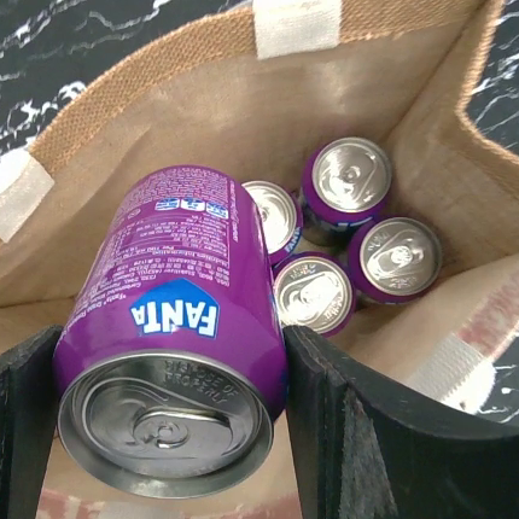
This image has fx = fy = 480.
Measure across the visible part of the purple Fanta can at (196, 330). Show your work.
Real size ~ 5.6 cm
Opposite edges: (61, 339), (277, 325)
Size in pixels = sqrt((277 - 61)**2 + (339 - 325)**2) = 216 px
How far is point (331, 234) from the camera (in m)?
0.367
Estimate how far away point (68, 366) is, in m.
0.114
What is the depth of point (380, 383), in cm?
9.5
